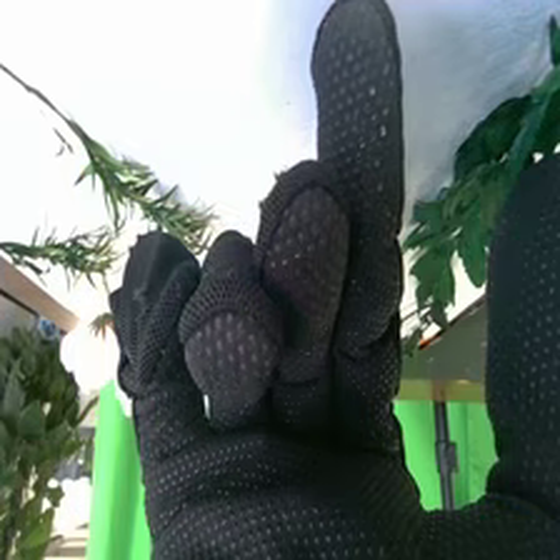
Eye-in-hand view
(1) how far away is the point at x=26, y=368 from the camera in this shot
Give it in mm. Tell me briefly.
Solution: The depth of the point at x=26, y=368 is 2524 mm.
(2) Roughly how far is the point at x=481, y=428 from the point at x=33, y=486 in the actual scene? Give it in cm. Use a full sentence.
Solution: The estimated distance from the point at x=33, y=486 to the point at x=481, y=428 is 352 cm.
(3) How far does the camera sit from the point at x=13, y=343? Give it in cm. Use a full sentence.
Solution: The point at x=13, y=343 appears at a camera distance of 254 cm.
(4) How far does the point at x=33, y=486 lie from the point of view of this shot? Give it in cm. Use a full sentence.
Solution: Measured from the camera, the point at x=33, y=486 is 258 cm away.
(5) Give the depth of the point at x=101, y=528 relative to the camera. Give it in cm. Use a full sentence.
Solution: In camera coordinates, the point at x=101, y=528 has a depth of 119 cm.
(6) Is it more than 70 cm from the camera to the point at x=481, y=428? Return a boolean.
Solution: True
